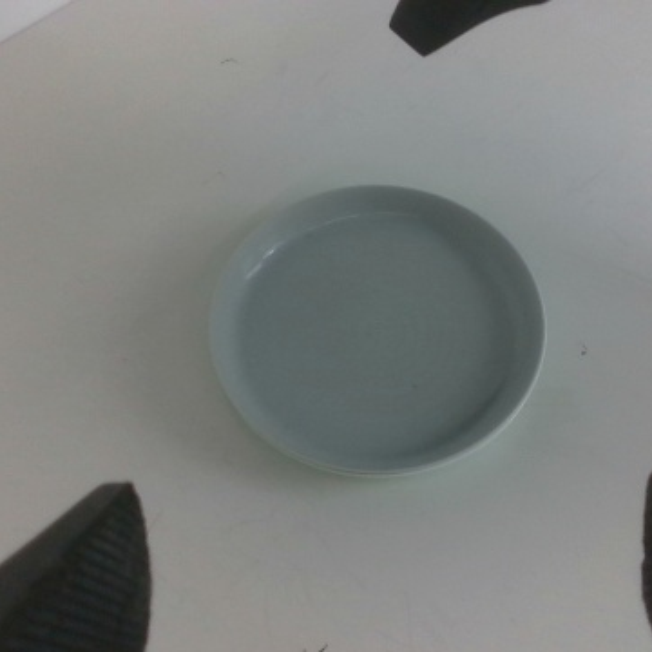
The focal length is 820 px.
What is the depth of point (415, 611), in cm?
40.0
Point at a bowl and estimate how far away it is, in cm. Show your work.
Location: (379, 330)
Edges: (209, 331), (544, 331)
Apparent span = 544 - 209 = 335 px
Real span ~ 19.1 cm
Distance = focal length * real span / apparent span = 820 * 19.1 / 335 = 46.8 cm
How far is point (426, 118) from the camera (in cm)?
59.1
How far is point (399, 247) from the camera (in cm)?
52.4
